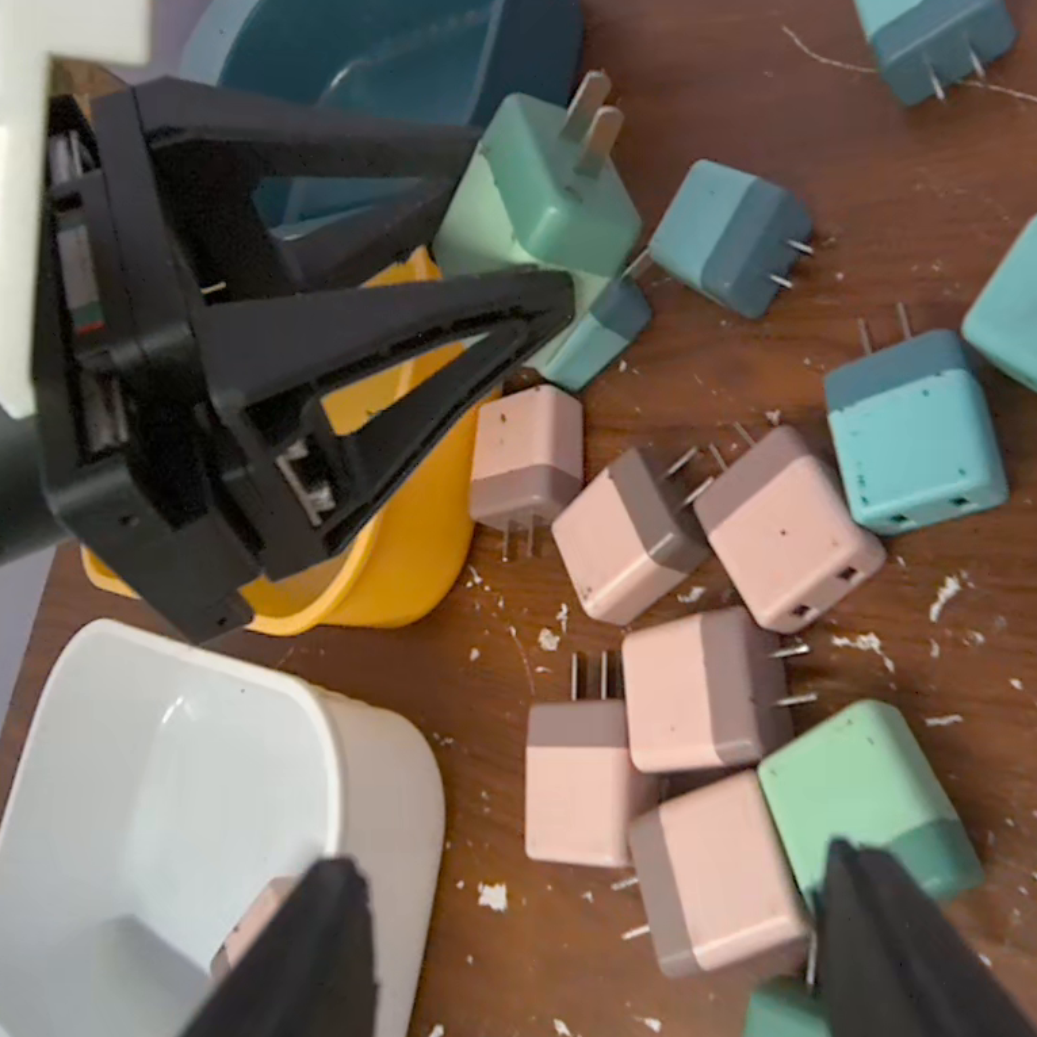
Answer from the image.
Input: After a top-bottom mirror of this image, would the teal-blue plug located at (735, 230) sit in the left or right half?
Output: Right.
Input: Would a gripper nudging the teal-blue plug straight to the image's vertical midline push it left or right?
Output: Left.
